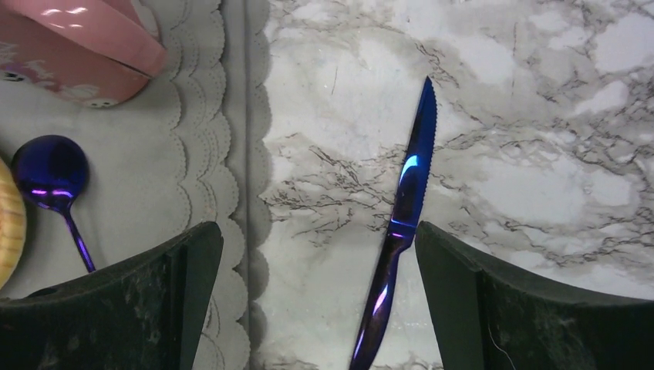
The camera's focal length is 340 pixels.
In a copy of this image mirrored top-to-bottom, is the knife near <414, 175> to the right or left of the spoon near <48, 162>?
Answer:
right
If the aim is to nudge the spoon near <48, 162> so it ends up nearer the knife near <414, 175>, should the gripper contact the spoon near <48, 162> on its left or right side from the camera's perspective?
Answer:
left
